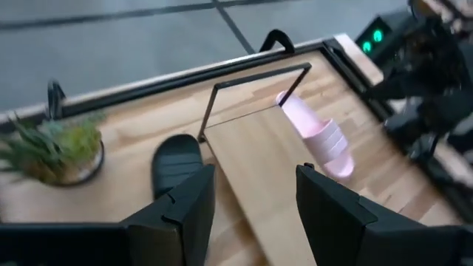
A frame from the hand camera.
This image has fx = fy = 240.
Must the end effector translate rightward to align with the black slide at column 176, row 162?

no

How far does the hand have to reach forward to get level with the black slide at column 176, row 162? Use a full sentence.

The approach depth from the fingertips to the black slide at column 176, row 162 is about 28.4 centimeters.

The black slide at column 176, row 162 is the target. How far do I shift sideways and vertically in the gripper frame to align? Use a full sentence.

In the gripper frame, pointing the fingers straight at the black slide at column 176, row 162 calls for a shift of 12.0 centimeters to the left and 13.5 centimeters down.

